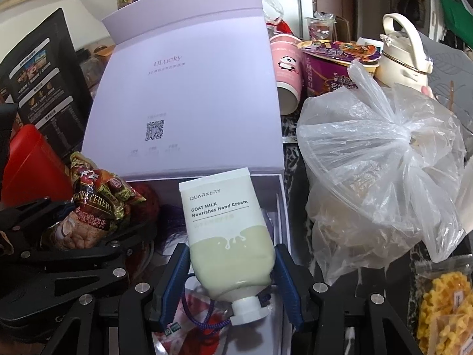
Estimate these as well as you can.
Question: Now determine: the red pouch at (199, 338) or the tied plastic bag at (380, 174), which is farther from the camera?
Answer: The red pouch

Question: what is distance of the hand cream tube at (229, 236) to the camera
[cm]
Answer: 11.4 cm

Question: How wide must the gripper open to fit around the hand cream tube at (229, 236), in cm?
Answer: 4.7 cm

